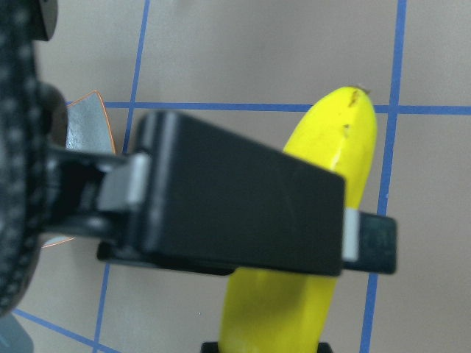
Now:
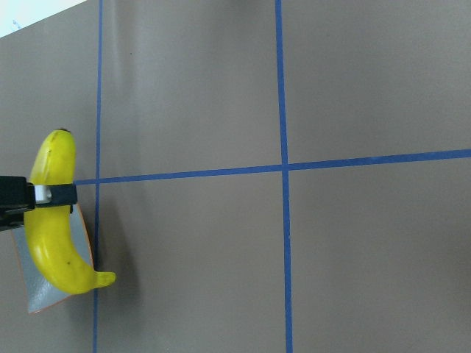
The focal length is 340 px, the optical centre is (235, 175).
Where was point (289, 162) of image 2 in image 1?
[399, 103]
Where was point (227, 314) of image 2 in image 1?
hidden
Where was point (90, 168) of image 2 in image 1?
[120, 91]
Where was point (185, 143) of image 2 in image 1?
[255, 68]
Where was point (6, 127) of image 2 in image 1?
hidden
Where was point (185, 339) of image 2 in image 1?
[221, 304]
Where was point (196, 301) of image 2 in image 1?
hidden
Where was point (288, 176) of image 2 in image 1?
[396, 118]
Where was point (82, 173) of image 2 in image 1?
[111, 93]
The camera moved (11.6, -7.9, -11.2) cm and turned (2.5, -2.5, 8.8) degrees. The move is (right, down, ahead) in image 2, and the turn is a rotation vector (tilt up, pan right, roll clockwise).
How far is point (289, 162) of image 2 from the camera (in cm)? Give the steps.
Match in image 1: (399, 103)
Lens distortion: small
With the camera's turn undone = (399, 103) rotated by (-2.5, 2.5, -8.8) degrees = (404, 91)
Disparity in x = 404 - 289 = 115 px
Pixels from centre = 404 - 235 = 169 px
Depth = (focal length * move right - pixels from centre * move ahead) / disparity = (340 * 11.6 - 169 * (-11.2)) / 115 = (3944 - (-1892.8)) / 115 = 5836.8 / 115 = 50.8 cm
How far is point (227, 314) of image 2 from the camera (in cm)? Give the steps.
Match in image 1: hidden, so can't triangulate
Depth by eye ~ 54.0 cm
